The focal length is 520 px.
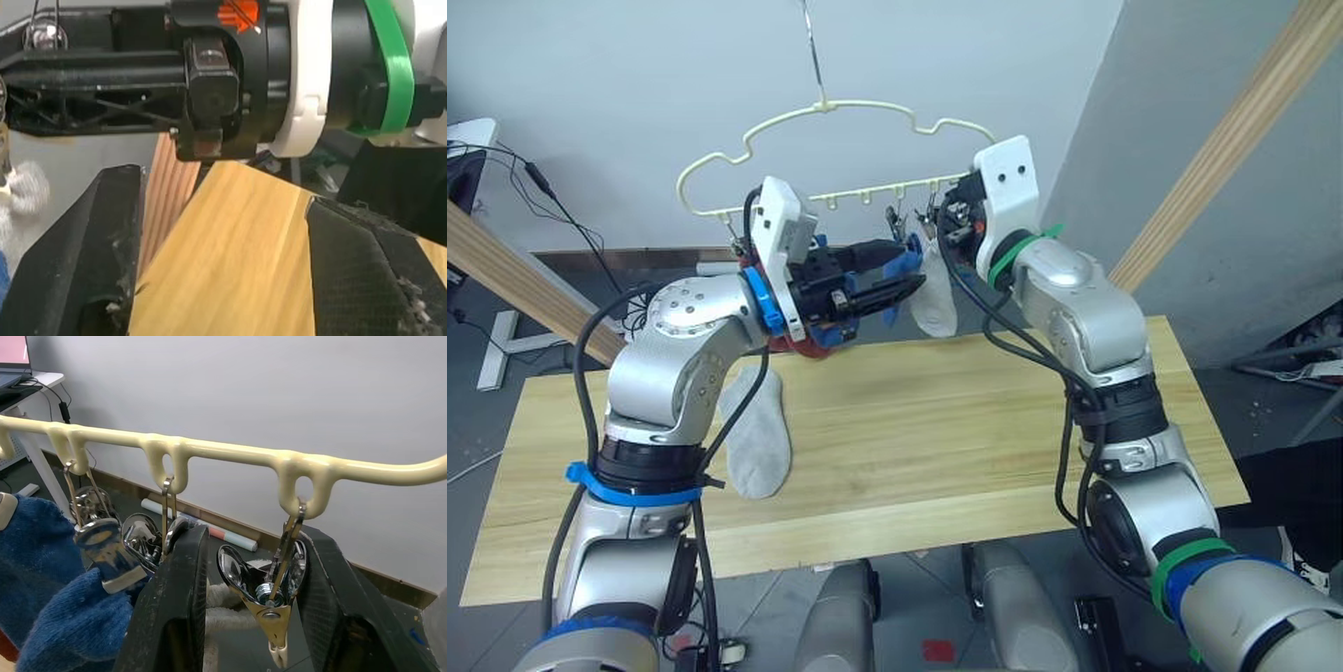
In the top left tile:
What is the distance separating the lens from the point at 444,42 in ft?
0.530

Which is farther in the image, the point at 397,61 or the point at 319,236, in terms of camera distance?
the point at 397,61

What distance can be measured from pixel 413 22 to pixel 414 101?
0.023 meters

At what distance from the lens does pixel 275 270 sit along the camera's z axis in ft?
1.391

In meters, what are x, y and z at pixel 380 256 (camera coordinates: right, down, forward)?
(0.023, 0.013, 0.076)

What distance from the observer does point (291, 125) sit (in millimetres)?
155

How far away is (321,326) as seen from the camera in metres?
0.090

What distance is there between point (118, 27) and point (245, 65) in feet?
0.135

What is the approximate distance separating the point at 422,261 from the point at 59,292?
0.166 ft

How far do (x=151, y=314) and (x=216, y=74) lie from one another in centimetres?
27.8

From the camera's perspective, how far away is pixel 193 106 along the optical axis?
0.470ft

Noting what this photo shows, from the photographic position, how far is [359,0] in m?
0.159

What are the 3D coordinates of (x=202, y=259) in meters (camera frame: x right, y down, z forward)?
(-0.018, 0.075, 0.426)

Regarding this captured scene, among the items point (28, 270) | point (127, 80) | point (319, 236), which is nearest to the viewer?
point (28, 270)

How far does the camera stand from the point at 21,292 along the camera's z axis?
2.50 inches

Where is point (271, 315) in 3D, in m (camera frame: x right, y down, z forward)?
(0.036, 0.110, 0.387)

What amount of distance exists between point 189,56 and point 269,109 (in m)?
0.029

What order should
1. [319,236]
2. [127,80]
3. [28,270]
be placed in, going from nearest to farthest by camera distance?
[28,270], [319,236], [127,80]

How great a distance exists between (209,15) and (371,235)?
0.088m

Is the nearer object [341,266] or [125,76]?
[341,266]

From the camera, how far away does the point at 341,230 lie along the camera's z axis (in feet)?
0.290

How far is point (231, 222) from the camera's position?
466 millimetres

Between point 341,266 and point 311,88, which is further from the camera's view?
point 311,88
